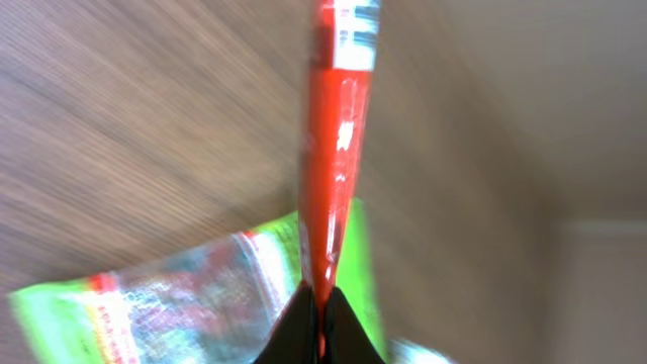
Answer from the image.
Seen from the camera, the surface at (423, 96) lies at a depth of 35.6 centimetres.
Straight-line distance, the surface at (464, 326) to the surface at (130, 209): 36.4 centimetres.
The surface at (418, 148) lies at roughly 34.2 centimetres from the camera.
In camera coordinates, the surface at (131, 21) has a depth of 17.6 centimetres.
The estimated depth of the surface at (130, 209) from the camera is 16.9 centimetres.
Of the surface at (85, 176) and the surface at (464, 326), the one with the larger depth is the surface at (464, 326).
